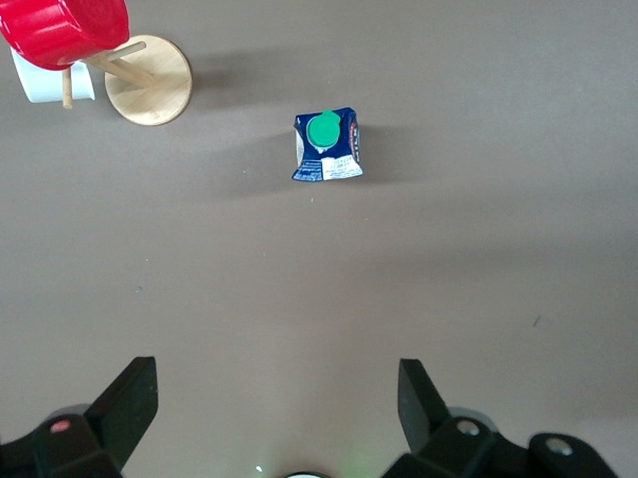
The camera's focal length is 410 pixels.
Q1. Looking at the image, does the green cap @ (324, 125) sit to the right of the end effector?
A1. yep

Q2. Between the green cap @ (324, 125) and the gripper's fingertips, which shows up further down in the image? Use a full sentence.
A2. The gripper's fingertips are further down in the image.

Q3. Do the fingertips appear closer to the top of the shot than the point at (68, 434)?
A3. Yep.

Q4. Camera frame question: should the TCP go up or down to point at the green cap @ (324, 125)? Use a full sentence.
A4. The gripper, to aim squarely at the green cap @ (324, 125), must move in the image up.

